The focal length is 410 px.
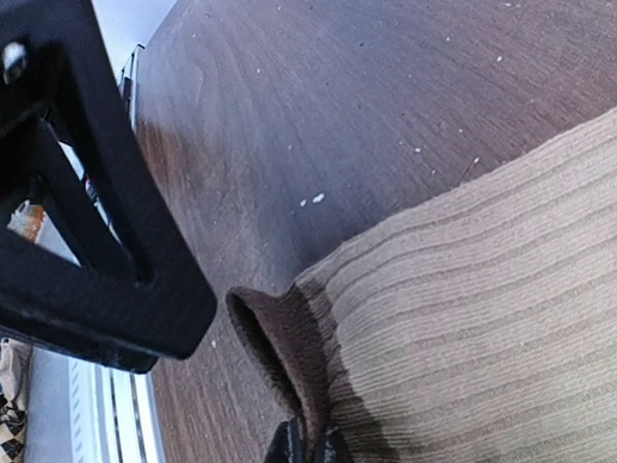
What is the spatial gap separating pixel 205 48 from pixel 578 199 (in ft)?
0.826

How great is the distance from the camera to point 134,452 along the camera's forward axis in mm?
165

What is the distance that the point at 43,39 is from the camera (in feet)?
0.187

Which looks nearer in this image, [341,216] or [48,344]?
[48,344]

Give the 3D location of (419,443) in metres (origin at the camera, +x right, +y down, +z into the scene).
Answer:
(0.023, 0.045, 0.075)

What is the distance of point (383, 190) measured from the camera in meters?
0.107

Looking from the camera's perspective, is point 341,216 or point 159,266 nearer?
point 159,266

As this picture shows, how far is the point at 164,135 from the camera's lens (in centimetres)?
25.6

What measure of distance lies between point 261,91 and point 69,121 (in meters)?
0.113

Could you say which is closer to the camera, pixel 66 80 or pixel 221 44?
pixel 66 80

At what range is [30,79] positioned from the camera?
2.41 inches

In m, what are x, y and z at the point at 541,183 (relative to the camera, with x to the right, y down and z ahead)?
(0.049, -0.010, 0.075)

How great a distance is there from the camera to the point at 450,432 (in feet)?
0.234

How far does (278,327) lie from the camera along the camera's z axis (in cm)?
9.9

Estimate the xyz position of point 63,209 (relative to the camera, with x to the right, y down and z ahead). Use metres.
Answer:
(-0.062, -0.005, 0.090)

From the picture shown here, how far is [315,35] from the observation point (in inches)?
5.88

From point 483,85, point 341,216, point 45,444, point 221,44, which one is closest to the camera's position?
point 483,85

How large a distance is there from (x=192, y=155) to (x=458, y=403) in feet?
0.585

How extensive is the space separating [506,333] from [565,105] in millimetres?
52

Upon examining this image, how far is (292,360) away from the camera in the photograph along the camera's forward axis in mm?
94

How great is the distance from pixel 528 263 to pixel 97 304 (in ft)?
0.263

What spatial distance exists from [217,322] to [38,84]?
10.4cm

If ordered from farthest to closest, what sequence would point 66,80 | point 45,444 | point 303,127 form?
point 45,444 → point 303,127 → point 66,80
